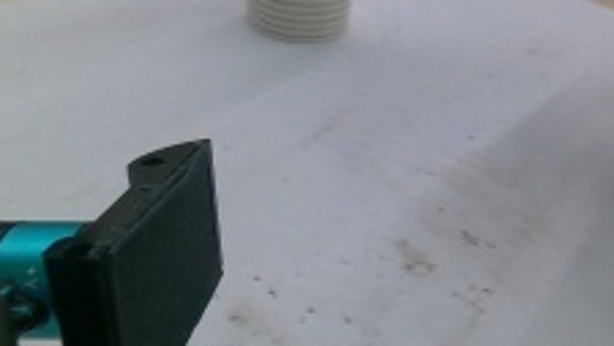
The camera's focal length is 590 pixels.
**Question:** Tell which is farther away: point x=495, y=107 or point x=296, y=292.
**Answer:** point x=495, y=107

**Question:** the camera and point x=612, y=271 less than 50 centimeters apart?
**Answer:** Yes

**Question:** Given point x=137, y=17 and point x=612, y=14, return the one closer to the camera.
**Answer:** point x=137, y=17

